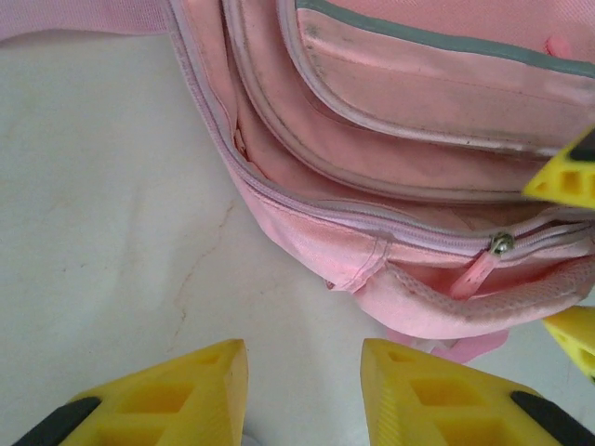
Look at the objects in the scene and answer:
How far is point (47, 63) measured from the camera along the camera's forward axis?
18.9 centimetres

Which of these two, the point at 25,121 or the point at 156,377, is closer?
the point at 156,377

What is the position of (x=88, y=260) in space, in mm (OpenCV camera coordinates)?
(-107, 19, 185)

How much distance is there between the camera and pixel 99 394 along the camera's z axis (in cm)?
6.5

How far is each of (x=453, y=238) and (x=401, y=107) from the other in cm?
6.5

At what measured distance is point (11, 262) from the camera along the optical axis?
177mm

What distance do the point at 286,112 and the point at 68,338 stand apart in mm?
153

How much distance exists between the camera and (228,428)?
7.4 cm

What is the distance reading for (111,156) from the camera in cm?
19.3

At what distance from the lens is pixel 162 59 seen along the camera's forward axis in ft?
0.672

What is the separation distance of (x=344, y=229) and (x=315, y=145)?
0.041 meters

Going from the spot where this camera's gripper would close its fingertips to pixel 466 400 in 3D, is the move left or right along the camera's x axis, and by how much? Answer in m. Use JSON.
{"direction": "right", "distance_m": 0.030}

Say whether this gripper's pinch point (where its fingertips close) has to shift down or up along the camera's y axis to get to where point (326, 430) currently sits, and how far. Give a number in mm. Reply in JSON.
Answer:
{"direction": "down", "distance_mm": 84}

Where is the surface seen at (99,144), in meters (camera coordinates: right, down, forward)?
(-0.105, -0.041, 0.192)

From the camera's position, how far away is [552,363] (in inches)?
9.97

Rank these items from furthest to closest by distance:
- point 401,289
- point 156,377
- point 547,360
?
point 547,360 → point 401,289 → point 156,377

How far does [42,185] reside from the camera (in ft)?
0.601

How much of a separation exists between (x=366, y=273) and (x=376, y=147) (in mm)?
59

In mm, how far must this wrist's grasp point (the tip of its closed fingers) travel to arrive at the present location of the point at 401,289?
75

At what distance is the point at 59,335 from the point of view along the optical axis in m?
0.179

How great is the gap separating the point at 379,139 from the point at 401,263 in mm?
59

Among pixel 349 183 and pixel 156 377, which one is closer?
pixel 156 377

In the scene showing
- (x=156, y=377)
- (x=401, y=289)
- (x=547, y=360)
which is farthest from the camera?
(x=547, y=360)

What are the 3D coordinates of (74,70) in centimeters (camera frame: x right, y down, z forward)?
(-11.9, -8.1, 19.2)

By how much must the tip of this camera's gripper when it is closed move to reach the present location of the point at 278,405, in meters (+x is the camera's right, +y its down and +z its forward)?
(-0.012, 0.067, 0.109)

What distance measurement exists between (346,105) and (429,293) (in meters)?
0.090
